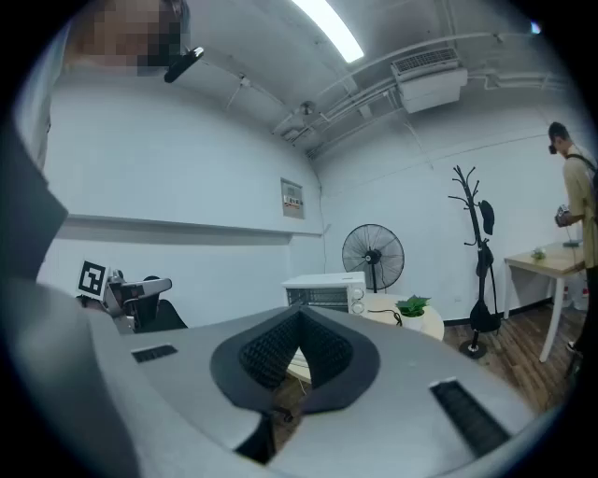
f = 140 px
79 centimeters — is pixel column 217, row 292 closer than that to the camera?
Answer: no
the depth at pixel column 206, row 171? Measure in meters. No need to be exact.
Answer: 1.14 meters
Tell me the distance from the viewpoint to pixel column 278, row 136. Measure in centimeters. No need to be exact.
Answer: 203 centimeters
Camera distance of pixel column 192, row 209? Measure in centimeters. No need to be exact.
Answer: 101 centimeters
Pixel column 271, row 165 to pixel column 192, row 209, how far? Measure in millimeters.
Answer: 1189 millimeters
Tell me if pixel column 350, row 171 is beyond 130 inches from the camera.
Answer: no
